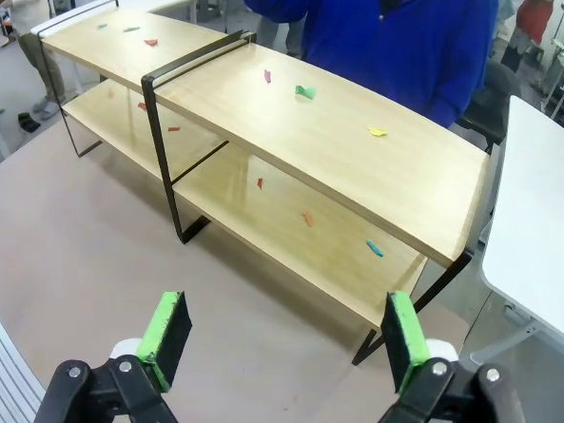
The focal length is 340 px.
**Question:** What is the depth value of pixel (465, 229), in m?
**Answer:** Pixel (465, 229) sits about 0.305 meters away.

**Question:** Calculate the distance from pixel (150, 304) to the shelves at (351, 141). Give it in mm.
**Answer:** The distance is about 445 millimeters.

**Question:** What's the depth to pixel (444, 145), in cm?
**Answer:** Maybe 39.1 centimeters.

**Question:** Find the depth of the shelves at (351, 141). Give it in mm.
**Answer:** Close to 371 millimeters.

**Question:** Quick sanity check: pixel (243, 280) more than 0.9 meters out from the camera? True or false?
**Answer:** False

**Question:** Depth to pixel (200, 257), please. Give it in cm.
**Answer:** 64.5 centimeters or so.

